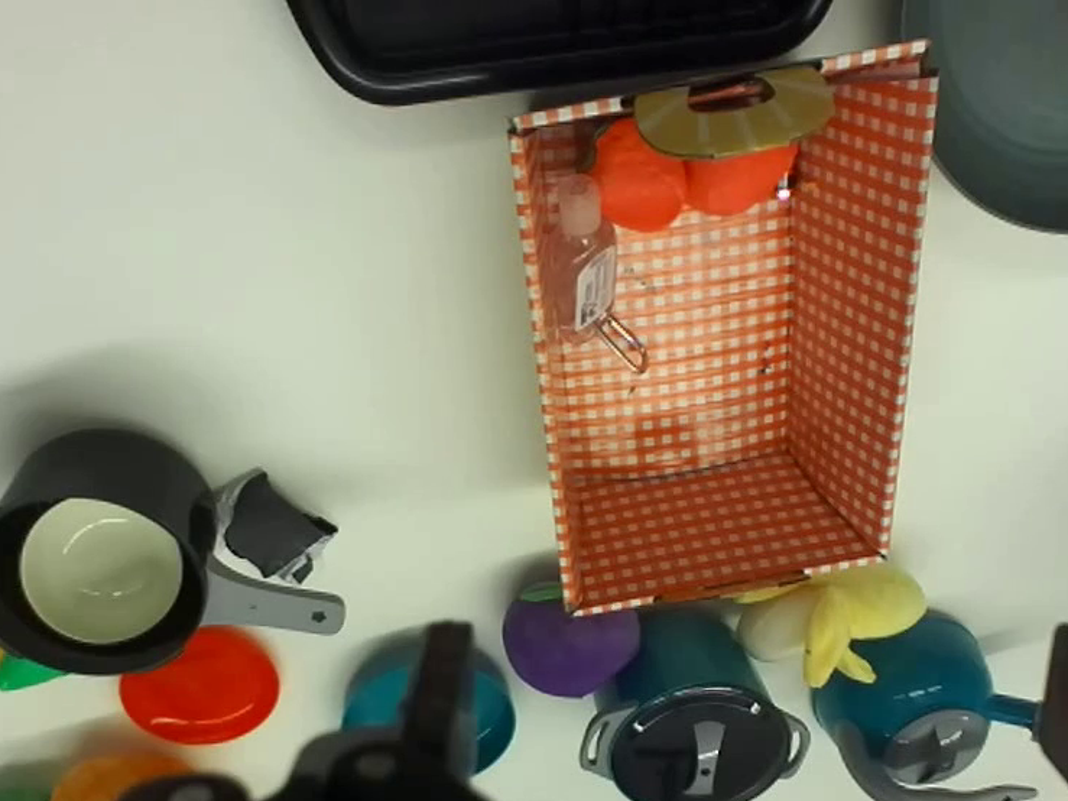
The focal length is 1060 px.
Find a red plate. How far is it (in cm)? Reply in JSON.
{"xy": [203, 699], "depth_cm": 67.6}
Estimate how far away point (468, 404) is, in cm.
59.6
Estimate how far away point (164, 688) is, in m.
0.667
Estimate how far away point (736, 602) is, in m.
0.675
